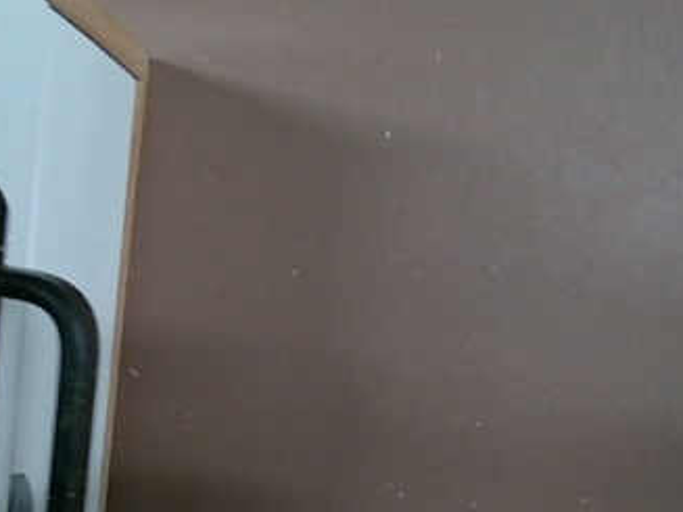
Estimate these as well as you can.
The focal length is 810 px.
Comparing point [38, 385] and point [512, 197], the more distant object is point [512, 197].
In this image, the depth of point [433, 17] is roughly 351 mm.
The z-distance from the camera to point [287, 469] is 350 mm.
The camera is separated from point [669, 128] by 350 mm.
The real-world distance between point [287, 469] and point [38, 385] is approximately 146 mm.
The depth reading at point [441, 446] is 350 mm.
